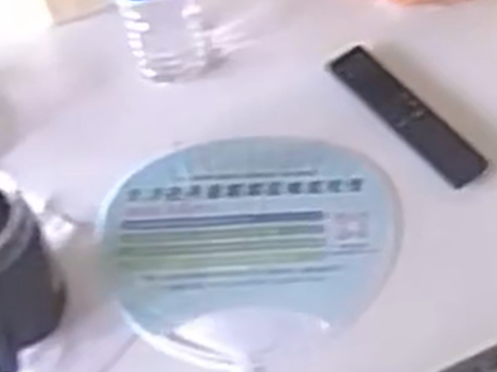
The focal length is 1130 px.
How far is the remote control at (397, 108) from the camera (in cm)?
93.9
